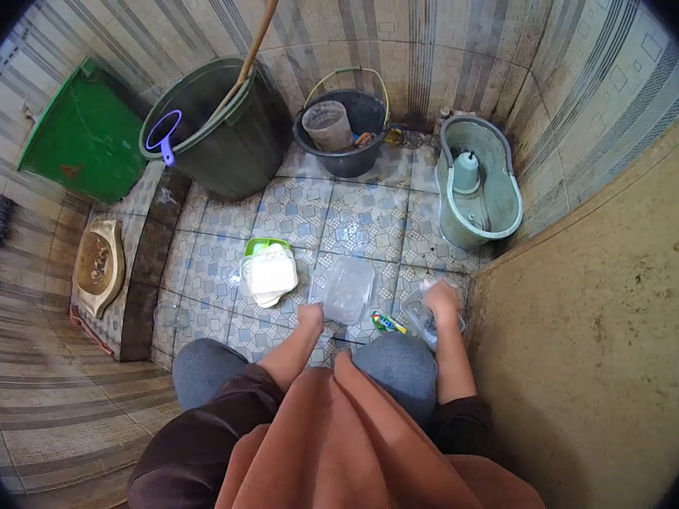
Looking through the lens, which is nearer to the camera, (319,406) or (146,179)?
(319,406)

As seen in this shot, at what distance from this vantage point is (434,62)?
0.544 metres

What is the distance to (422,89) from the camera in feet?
2.156

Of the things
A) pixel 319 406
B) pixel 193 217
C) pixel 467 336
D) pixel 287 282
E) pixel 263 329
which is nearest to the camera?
pixel 319 406

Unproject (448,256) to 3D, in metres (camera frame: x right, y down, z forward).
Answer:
(0.329, 0.004, 0.745)

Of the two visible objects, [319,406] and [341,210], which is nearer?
[319,406]

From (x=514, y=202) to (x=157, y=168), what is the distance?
4.041 feet

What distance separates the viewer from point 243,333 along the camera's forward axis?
78.7 cm

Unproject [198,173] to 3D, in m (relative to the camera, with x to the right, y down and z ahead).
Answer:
(-0.478, -0.278, 0.764)

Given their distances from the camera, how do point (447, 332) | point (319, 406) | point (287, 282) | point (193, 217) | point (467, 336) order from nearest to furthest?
point (319, 406), point (447, 332), point (467, 336), point (287, 282), point (193, 217)

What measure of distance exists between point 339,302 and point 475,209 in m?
0.528

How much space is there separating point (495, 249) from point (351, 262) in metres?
0.450

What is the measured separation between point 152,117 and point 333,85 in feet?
2.003

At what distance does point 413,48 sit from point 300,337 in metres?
0.765

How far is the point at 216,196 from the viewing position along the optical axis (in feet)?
3.082

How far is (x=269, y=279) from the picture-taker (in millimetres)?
730

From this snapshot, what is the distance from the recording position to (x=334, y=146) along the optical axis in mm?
759

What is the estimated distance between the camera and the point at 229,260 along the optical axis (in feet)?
2.815

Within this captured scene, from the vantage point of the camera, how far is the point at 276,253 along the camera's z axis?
733 mm

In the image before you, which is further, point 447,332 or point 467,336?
point 467,336

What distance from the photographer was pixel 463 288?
71.6cm

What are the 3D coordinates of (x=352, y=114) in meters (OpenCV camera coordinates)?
(0.045, -0.483, 0.807)

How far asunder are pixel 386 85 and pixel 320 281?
64.4cm
